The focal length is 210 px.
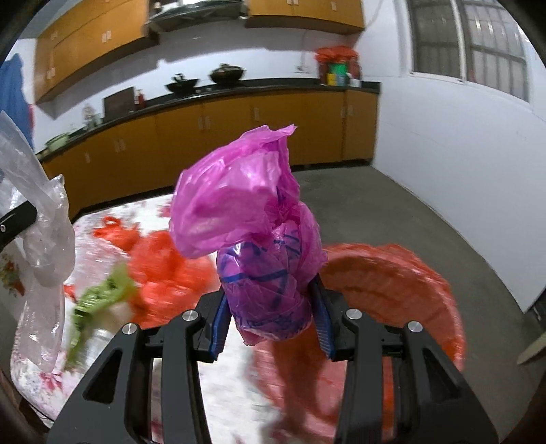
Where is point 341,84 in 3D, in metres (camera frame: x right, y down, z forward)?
(0.649, -1.302, 1.604)

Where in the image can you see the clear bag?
(51, 239)

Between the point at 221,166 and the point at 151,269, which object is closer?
the point at 221,166

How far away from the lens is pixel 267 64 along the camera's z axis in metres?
1.66

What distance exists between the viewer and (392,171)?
1.63m

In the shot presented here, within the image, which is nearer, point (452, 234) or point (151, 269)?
point (151, 269)

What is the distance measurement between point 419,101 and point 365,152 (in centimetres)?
79.3

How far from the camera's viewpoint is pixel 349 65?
5.093 ft

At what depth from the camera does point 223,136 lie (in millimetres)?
1507

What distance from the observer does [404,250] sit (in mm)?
293

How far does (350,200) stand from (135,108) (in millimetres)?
2162

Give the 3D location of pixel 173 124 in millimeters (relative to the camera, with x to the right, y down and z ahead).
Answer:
(-765, -750, 1359)

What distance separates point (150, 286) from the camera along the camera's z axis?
206 millimetres

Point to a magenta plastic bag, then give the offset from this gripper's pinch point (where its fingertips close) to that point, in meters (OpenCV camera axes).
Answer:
(253, 205), offset (-0.009, -0.043, -0.047)

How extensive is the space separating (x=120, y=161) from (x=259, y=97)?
1.26 metres

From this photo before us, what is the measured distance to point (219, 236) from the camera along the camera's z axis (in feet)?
0.28

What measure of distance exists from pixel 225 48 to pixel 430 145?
1.98m

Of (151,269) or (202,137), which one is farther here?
(202,137)

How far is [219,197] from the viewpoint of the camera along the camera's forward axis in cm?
8.0
